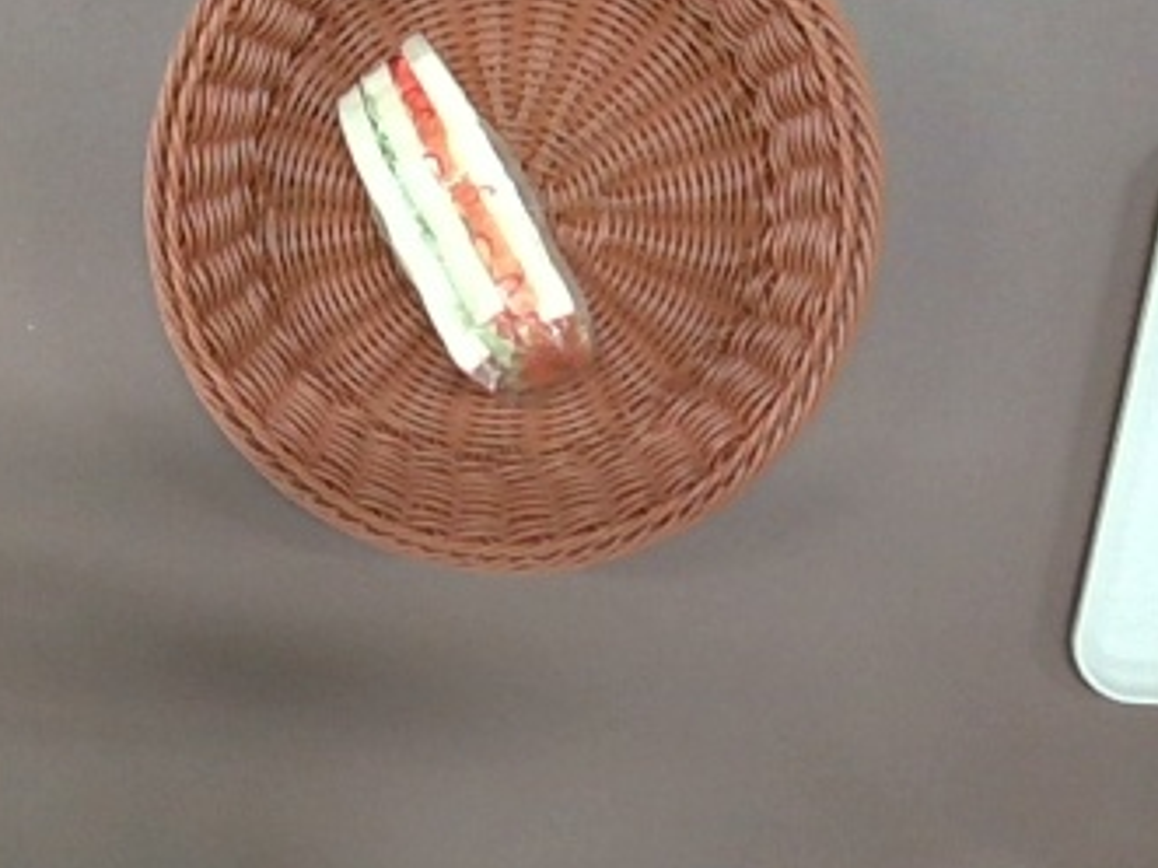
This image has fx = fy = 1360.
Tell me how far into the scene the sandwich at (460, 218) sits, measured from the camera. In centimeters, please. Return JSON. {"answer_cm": 49.7}
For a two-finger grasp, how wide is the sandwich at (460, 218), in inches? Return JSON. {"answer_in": 2.1}
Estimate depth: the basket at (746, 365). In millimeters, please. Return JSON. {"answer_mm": 581}
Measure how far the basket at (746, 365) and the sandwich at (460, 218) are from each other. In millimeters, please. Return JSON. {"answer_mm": 154}
